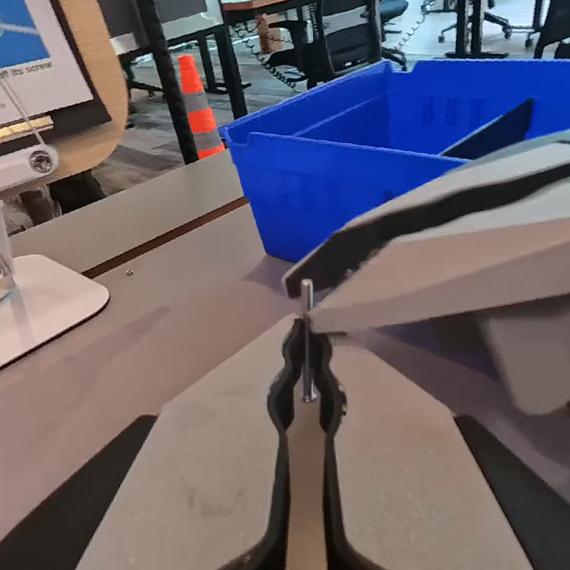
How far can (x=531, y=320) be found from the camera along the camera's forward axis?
0.403ft

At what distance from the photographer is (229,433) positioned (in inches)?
3.49

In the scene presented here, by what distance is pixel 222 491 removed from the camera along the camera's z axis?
0.248 ft

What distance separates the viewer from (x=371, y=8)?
10.444 ft

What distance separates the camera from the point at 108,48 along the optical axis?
35.1 centimetres

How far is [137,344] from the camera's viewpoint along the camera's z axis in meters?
0.353

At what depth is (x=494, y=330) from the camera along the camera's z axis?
12.2cm

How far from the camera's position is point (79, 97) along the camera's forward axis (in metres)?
0.336

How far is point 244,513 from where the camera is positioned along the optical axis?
72 millimetres
